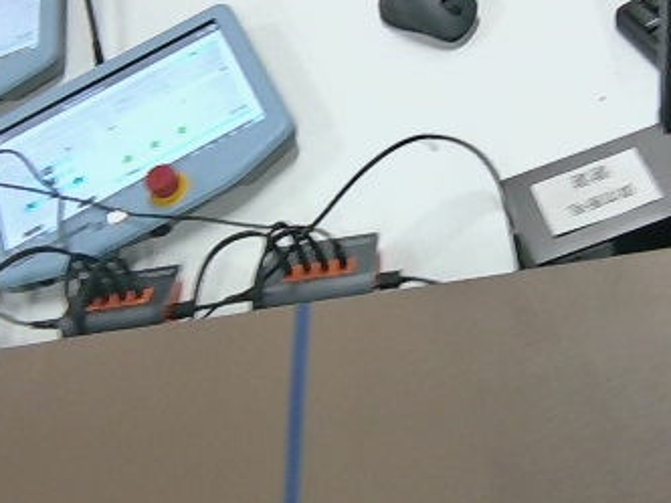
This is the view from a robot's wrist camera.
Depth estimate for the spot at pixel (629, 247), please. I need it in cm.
around 62.8 centimeters
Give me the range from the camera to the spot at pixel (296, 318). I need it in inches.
around 24.5 inches
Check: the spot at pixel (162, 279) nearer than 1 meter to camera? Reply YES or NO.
YES
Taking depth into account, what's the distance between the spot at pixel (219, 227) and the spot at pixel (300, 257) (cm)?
around 13.0 centimeters
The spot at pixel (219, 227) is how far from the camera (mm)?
around 824 millimeters
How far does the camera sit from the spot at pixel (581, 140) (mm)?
around 756 millimeters
